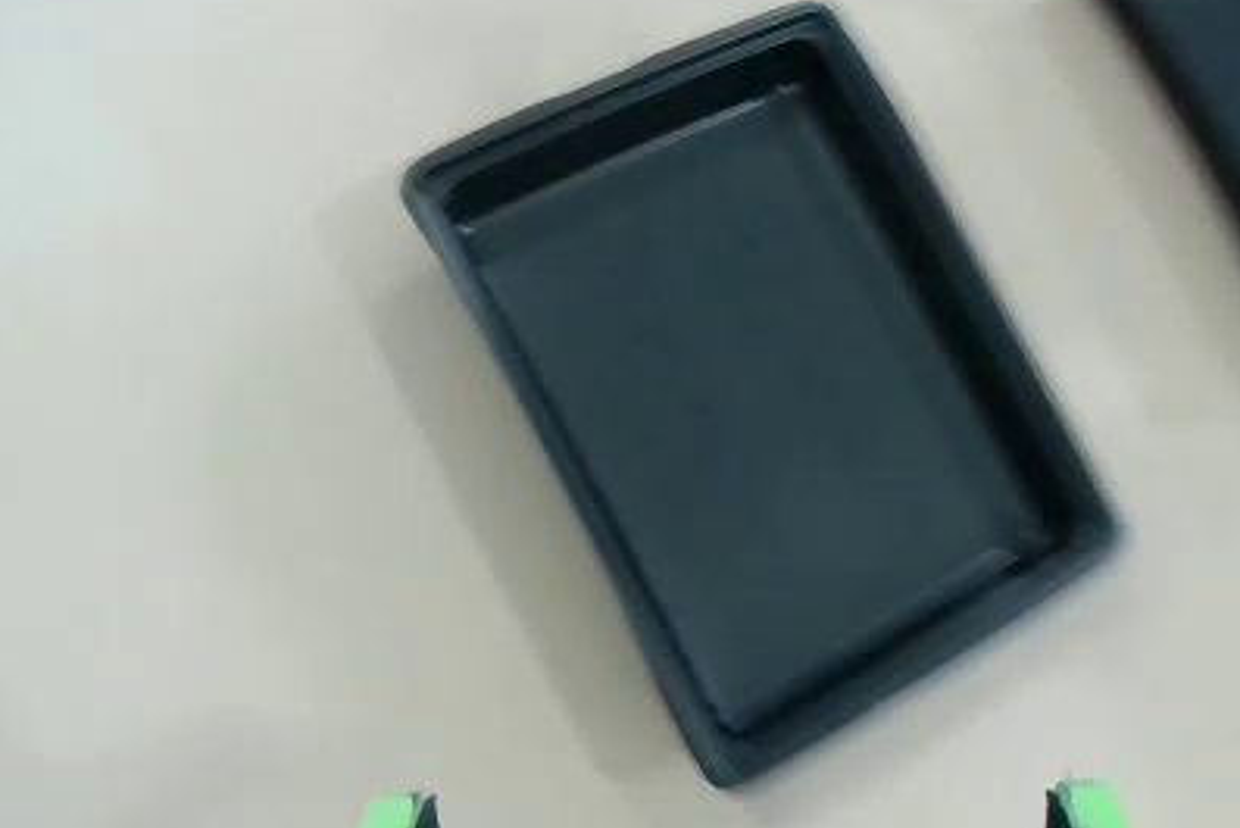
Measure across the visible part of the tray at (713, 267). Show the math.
Real span ≈ 18.6 cm
Edge pixels: (612, 78), (922, 674)
Span in pixels = sqrt((922 - 612)^2 + (674 - 78)^2) = 672 px
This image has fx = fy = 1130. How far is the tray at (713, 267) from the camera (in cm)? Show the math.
Distance from the camera = focal length * real span / span in pixels = 1130 * 18.6 / 672 = 31.3 cm
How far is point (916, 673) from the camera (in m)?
0.301
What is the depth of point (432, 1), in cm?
32.4
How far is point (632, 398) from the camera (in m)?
0.321
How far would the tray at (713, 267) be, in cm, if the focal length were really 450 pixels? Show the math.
Distance from the camera = focal length * real span / span in pixels = 450 * 18.6 / 672 = 12.5 cm
